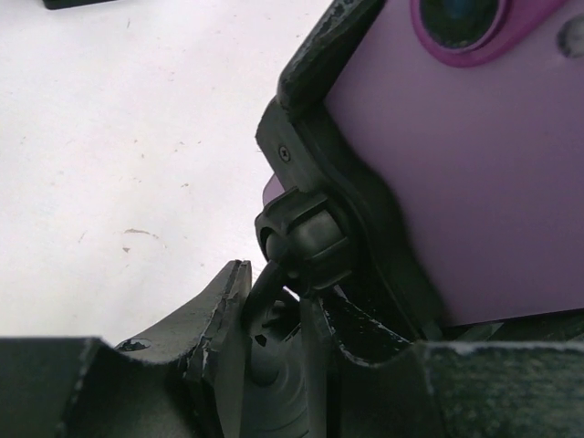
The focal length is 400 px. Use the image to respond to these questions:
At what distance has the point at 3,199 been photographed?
295 mm

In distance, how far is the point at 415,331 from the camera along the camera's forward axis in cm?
10.8

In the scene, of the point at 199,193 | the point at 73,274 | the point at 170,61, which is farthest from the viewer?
the point at 170,61

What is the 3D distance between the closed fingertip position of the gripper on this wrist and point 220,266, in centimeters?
15.7

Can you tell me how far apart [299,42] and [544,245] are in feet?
1.209

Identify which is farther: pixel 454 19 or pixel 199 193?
pixel 199 193

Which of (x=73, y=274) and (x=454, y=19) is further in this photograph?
(x=73, y=274)

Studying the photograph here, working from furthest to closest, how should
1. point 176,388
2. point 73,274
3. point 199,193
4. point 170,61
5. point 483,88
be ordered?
point 170,61 > point 199,193 > point 73,274 > point 483,88 > point 176,388

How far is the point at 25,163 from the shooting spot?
12.14 inches

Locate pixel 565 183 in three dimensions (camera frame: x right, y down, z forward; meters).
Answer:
(0.048, -0.006, 0.071)

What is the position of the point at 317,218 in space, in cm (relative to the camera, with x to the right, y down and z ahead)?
(0.6, 0.0, 10.5)

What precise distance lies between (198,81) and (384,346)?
0.342 meters

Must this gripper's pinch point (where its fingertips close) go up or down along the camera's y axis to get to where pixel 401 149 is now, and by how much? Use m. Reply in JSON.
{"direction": "up", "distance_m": 0.036}

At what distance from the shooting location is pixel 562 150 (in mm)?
68

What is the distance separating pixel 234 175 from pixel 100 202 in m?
0.108

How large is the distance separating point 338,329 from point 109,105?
331mm

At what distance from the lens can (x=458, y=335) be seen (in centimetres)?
10.9

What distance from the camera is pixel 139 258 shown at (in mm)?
291

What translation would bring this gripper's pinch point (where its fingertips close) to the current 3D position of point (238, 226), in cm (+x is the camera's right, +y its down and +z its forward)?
(-3.6, -1.4, 16.3)

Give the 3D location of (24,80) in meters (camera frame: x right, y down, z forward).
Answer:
(-0.236, -0.122, 0.339)

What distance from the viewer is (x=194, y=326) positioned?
84 millimetres

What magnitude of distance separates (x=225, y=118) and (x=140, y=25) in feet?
0.449

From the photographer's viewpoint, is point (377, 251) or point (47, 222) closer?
point (377, 251)

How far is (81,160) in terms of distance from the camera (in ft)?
1.038

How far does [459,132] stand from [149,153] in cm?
29.2

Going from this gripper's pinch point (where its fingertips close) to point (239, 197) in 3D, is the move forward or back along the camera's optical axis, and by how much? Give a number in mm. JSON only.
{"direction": "forward", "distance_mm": 173}

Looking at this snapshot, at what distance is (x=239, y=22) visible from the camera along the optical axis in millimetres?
398
